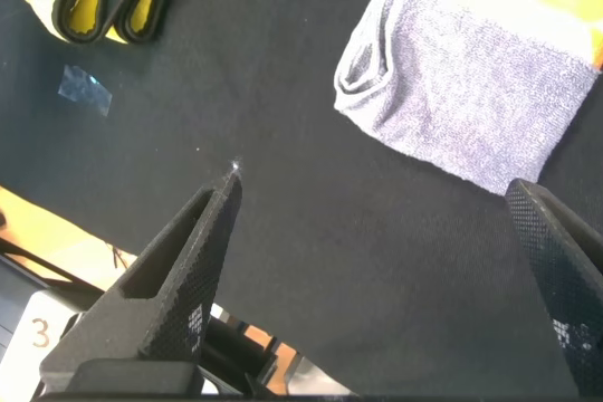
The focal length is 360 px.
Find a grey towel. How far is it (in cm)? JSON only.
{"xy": [463, 83], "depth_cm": 24.9}
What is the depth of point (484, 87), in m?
0.245
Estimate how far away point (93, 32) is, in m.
0.306
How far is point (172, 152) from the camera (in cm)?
35.5
